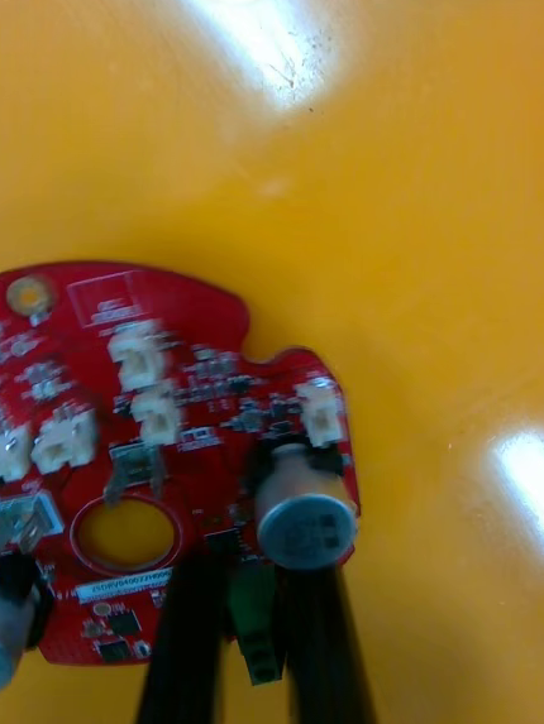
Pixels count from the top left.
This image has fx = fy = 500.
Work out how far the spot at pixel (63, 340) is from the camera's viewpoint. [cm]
Close to 8.5 cm.
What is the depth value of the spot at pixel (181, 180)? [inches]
Somewhere near 3.4 in.
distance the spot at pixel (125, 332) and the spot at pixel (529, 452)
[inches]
About 3.4 in apart.
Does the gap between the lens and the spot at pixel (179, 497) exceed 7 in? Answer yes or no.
no
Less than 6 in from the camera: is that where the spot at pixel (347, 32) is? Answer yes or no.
yes
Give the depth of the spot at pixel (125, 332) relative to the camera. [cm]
The camera is 8.5 cm from the spot at pixel (125, 332).
